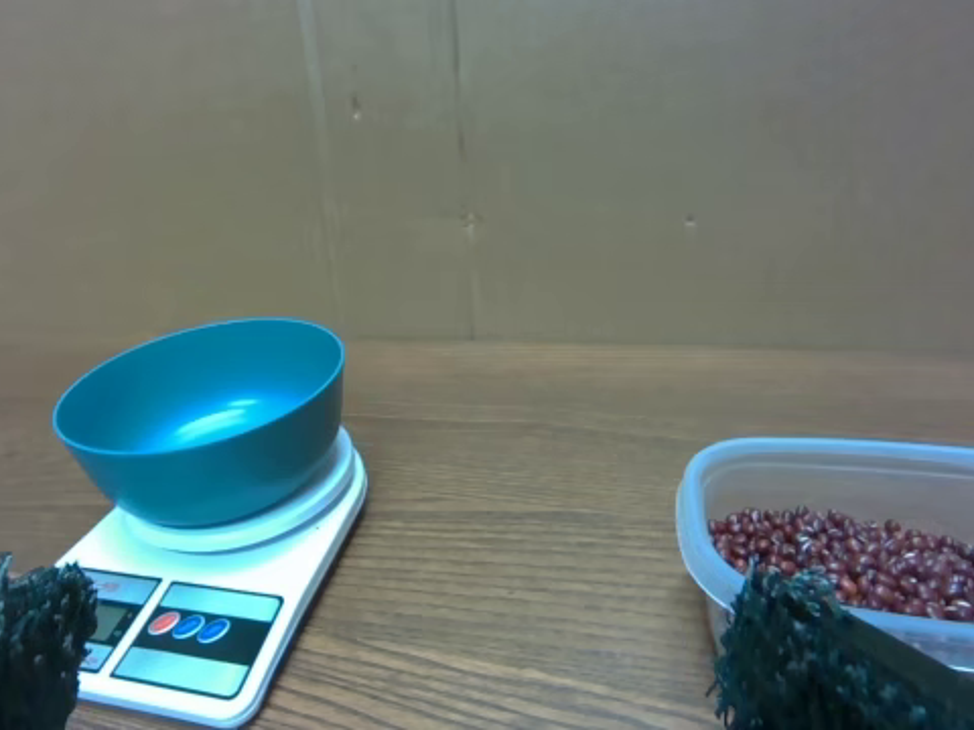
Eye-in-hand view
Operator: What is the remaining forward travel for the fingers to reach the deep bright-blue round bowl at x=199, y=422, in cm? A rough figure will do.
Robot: About 32 cm, forward only.
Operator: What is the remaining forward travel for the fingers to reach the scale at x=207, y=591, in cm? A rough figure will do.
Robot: About 19 cm, forward only.
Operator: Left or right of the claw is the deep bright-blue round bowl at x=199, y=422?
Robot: Pretty sure it's left.
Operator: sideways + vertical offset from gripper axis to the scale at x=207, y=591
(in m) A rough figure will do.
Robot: Aligning the claw with the scale at x=207, y=591 in the gripper's own frame takes 0.11 m to the left and 0.18 m down.
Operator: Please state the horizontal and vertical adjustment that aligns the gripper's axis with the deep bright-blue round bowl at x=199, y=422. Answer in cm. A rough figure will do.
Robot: Move the gripper 15 cm to the left and 16 cm down.
